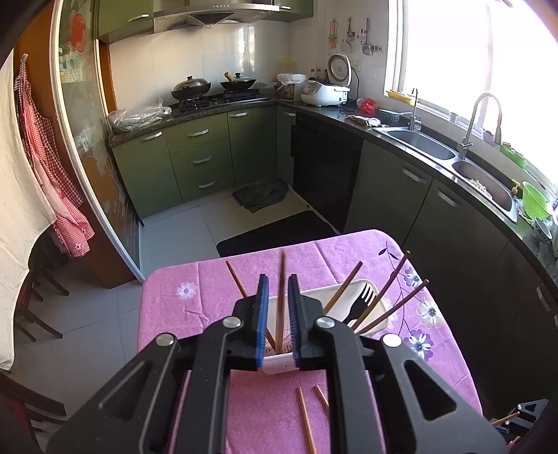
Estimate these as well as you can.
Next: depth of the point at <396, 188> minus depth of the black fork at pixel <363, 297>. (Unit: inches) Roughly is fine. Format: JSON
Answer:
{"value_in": 25}
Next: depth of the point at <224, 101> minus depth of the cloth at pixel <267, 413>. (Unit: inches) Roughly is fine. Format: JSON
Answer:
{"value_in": 47}
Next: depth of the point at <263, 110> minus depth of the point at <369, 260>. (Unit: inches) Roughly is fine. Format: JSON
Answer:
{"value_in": 41}
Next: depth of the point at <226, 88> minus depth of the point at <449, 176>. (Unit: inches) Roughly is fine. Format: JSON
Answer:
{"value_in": 34}
